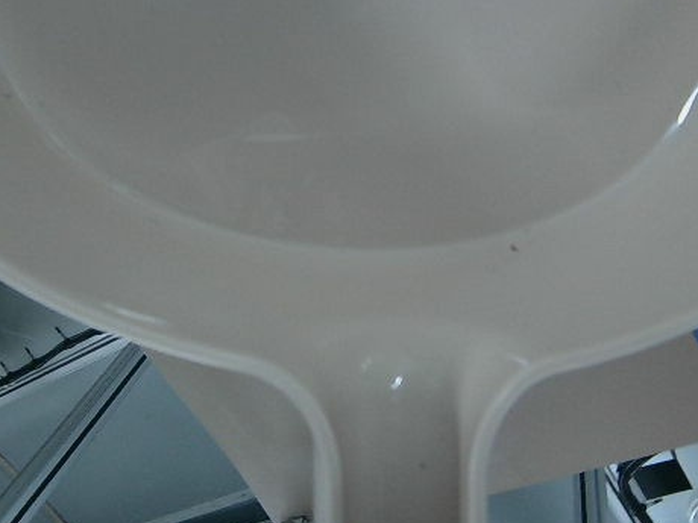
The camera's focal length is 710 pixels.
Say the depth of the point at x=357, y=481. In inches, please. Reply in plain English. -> Along the camera's viewing axis, the point at x=357, y=481 is 5.6 in out.
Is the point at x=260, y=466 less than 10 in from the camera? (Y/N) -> N
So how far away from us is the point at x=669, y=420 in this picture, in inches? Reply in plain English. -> The distance between the lens and the point at x=669, y=420 is 19.8 in.
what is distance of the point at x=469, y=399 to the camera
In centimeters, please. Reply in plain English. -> From where the picture was taken, the point at x=469, y=399 is about 15.1 cm away.
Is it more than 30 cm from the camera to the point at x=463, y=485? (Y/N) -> N
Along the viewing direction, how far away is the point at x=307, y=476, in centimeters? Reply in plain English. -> From where the picture was taken, the point at x=307, y=476 is about 62.6 cm away.
